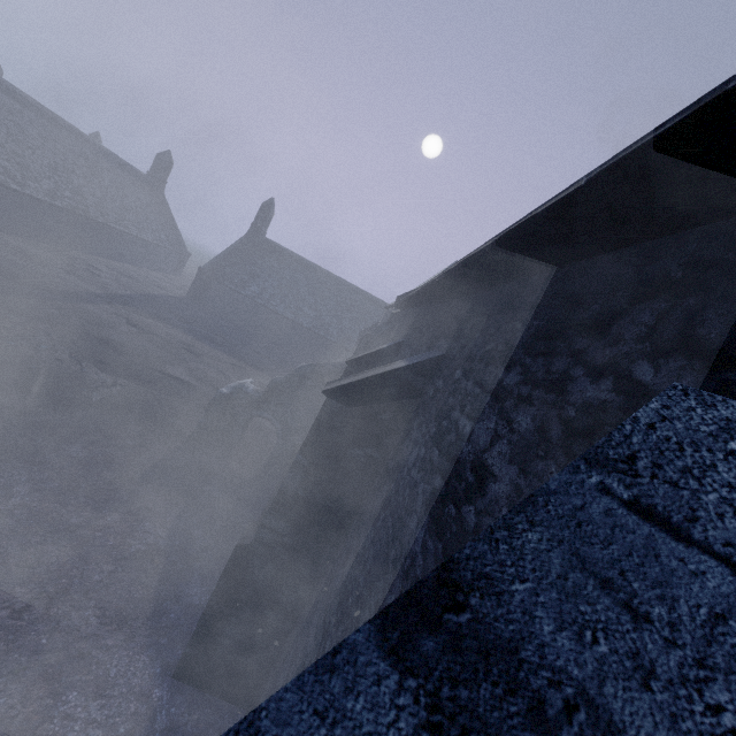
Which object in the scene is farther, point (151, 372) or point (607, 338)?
point (151, 372)

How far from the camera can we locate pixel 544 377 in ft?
7.34

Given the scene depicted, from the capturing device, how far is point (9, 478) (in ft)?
23.2

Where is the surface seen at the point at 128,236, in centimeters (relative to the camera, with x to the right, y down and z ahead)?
(-2323, -1276, 3566)

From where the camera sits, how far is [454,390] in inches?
145

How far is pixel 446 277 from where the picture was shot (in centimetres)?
472

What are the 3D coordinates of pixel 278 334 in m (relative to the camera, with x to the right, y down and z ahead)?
(-8.71, -3.32, 35.97)

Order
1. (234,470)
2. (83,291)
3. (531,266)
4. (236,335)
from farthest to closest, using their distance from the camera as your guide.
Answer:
(236,335)
(83,291)
(234,470)
(531,266)

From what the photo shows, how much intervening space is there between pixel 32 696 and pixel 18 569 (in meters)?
2.00

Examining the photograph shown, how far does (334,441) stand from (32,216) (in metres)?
33.3

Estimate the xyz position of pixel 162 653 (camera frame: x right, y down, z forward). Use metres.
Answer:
(-3.11, 4.33, 5.57)

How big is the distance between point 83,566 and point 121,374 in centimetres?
904

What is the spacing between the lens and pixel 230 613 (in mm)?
5219

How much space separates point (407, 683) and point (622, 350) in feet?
5.75

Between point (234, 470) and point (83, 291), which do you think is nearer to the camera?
point (234, 470)

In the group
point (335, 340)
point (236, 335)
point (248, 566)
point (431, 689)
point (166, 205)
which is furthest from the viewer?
point (166, 205)

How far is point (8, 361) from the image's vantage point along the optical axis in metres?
10.7

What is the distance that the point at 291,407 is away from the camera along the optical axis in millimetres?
12773

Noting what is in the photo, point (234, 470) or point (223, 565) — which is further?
point (234, 470)

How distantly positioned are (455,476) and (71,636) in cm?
621

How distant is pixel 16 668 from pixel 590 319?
7.38 m

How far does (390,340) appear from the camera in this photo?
40.4ft

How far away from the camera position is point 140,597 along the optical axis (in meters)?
6.21
